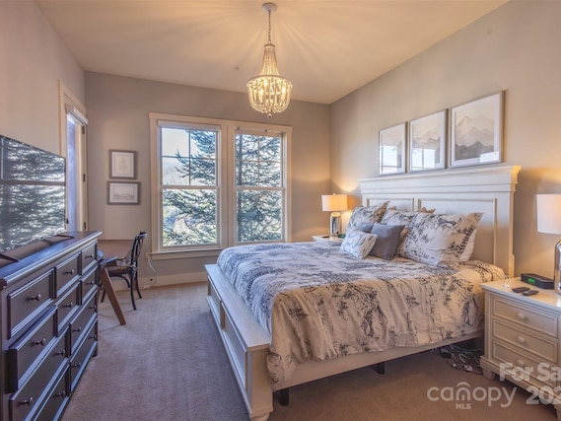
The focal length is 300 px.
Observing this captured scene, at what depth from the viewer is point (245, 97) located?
15.3 ft

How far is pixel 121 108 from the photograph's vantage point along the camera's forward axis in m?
4.06

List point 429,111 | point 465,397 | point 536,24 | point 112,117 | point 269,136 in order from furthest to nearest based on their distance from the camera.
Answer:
1. point 269,136
2. point 112,117
3. point 429,111
4. point 536,24
5. point 465,397

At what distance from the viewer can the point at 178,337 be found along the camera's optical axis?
2.74m

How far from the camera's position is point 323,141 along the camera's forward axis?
520 centimetres

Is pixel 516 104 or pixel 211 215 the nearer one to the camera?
pixel 516 104

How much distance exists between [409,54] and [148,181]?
3680 mm

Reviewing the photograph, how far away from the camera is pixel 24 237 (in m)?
1.54

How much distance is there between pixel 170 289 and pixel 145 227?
93cm

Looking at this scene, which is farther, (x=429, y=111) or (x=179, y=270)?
(x=179, y=270)

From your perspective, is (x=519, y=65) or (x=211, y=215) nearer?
(x=519, y=65)

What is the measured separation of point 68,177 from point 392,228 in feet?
11.2

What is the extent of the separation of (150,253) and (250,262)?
7.64 feet

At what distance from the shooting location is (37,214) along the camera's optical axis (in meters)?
1.71

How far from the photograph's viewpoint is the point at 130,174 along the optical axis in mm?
4136

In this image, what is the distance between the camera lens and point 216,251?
4.55 m

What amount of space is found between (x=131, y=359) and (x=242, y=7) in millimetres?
3025

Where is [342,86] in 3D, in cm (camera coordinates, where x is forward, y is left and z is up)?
(439, -91, 182)

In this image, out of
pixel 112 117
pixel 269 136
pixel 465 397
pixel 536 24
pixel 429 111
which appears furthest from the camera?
pixel 269 136

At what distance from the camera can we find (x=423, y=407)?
1.81m

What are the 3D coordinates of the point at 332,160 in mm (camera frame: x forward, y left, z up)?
(5164, -901, 866)

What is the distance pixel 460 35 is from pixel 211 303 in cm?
363

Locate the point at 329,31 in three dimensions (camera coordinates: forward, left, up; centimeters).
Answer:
(293, -48, 176)
